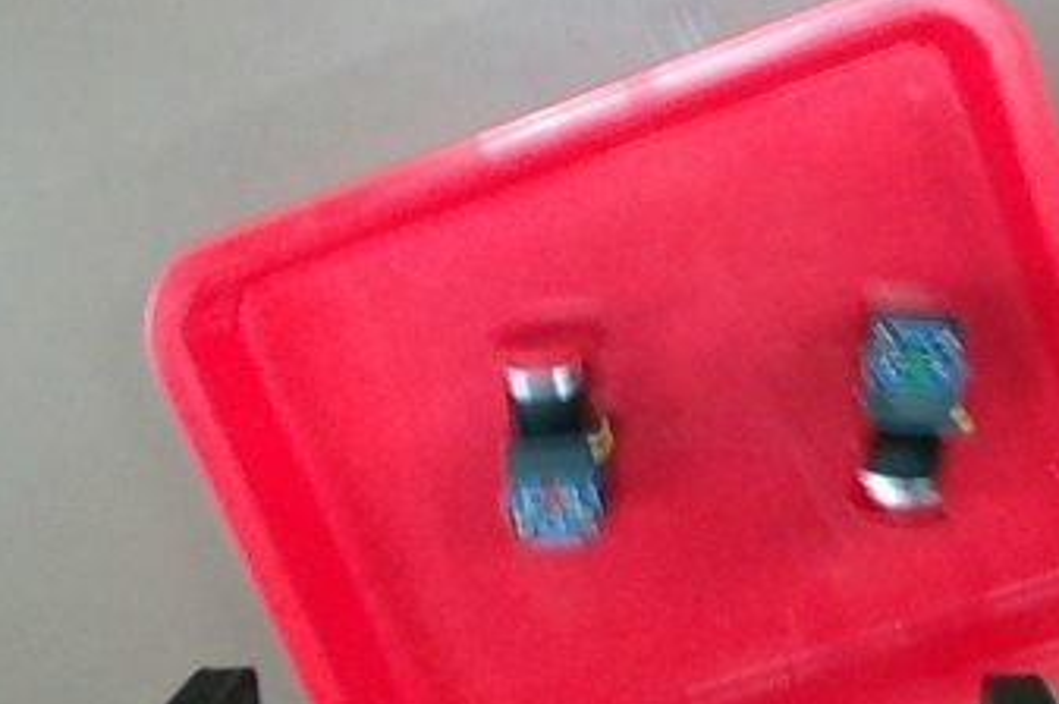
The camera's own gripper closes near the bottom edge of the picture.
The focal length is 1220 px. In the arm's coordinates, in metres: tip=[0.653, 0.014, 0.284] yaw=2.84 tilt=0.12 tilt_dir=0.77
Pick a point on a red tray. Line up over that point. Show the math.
Red tray: at (708, 212)
Spot straight below the gripper: (718, 254)
Gap right in the image: about -0.003 m
Gap up in the image: about 0.016 m
Image right, in the arm's axes = (cos(yaw), sin(yaw)) = (cos(2.84), sin(2.84)) = (-0.955, 0.297)
Image up, in the arm's axes = (-sin(yaw), cos(yaw)) = (-0.297, -0.955)
Move = gap right * image right + gap up * image up = -0.003 * (-0.955, 0.297) + 0.016 * (-0.297, -0.955) = (-0.002, -0.016) m
Goal = tip + move = (0.653, 0.014) + (-0.002, -0.016) = (0.651, -0.002) m
Length of the move = sqrt((-0.002)^2 + (-0.016)^2) = 0.016 m
Already lined up (within 0.02 m)? 0.016 < 0.02, so yes
